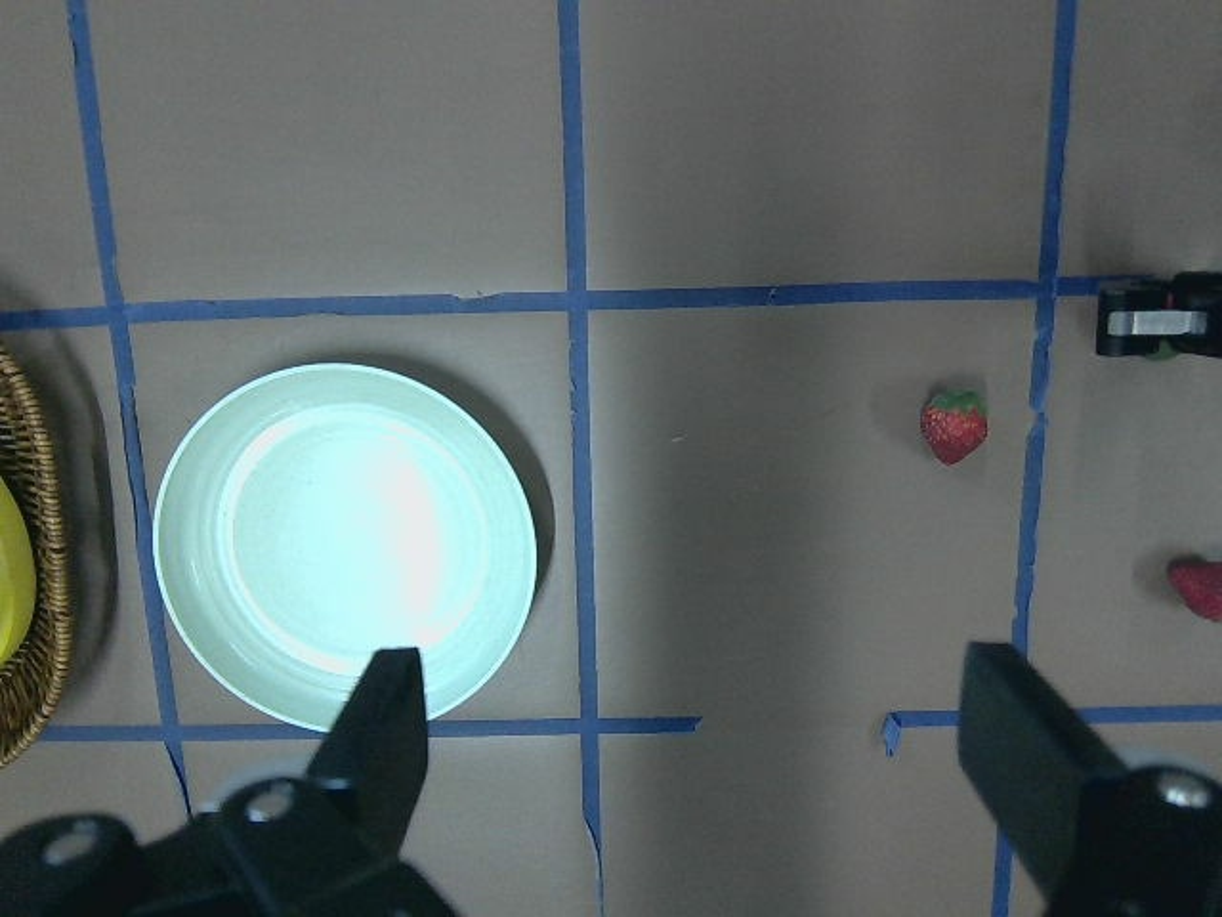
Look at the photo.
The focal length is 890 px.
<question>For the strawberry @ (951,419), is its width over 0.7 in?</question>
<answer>Yes</answer>
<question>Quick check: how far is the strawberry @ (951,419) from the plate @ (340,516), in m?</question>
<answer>0.317 m</answer>
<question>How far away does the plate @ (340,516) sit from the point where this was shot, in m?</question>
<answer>0.474 m</answer>
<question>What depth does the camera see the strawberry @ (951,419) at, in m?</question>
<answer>0.438 m</answer>
